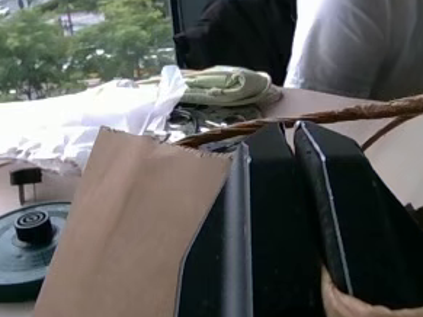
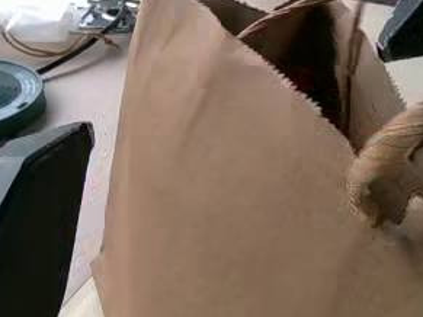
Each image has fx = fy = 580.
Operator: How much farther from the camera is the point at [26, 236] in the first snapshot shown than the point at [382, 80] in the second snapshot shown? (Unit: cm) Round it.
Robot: 29cm
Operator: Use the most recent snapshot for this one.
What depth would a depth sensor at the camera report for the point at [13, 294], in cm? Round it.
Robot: 7cm
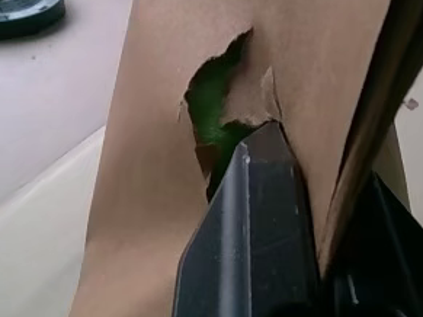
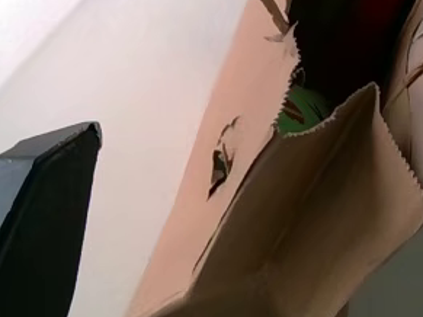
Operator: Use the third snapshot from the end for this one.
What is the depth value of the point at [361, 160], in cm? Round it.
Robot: 11cm
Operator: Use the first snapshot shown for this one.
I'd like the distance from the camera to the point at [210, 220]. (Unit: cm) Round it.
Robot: 7cm
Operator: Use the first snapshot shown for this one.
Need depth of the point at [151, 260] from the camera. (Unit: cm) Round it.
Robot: 11cm
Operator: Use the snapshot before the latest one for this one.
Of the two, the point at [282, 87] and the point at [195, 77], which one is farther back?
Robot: the point at [195, 77]
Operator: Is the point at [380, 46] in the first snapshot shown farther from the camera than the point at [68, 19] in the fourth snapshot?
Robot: yes
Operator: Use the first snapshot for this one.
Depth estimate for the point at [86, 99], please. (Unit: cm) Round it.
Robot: 67cm
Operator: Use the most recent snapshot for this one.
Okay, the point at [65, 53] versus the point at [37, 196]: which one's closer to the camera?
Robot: the point at [37, 196]
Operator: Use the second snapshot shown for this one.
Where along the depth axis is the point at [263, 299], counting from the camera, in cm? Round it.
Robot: 14cm
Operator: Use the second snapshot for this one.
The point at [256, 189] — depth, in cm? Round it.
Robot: 14cm
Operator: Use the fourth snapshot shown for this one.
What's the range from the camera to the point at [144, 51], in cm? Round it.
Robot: 38cm
